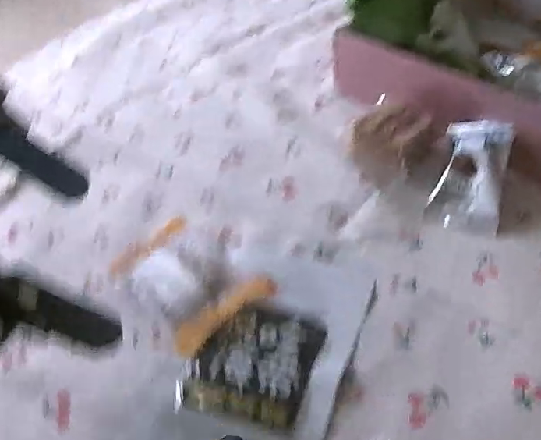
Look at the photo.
How much more distant than pixel [457, 250] is pixel [211, 165]?
roughly 6.4 cm

Please identify which of pixel [245, 322] and pixel [329, 74] is nearest the camera.
pixel [245, 322]

Report the point-to-point distance between pixel [289, 372] and pixel [245, 322].
roughly 3.0 cm

camera to pixel [391, 121] distance pls
roughly 30.3 cm

How far off is pixel [289, 372] from whoever took this picture?
roughly 21.1 cm

What's the camera's distance to pixel [277, 377]?
roughly 21.0 cm

